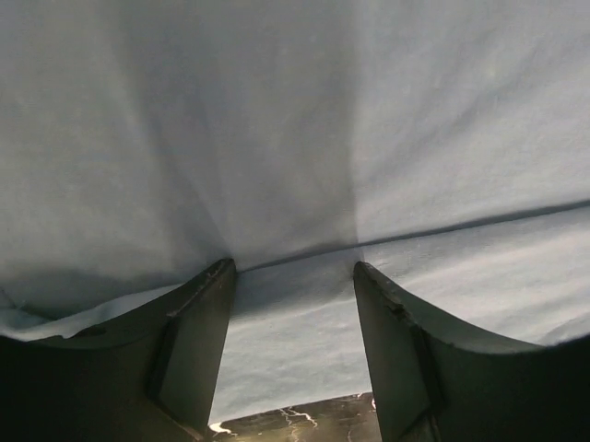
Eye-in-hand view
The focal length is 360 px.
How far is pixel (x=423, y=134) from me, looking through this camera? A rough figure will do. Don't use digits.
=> Thirteen centimetres.
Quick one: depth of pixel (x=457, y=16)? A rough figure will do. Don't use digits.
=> Eleven centimetres.
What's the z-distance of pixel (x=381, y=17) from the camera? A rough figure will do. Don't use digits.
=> Ten centimetres.
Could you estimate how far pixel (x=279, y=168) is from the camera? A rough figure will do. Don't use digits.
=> Thirteen centimetres.
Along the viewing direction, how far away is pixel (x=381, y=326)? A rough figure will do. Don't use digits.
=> Eleven centimetres.
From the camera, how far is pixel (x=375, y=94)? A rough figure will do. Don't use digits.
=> Twelve centimetres.
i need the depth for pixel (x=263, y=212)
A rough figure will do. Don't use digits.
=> Fourteen centimetres.
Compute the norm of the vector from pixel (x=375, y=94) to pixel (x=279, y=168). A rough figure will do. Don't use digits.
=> Four centimetres.
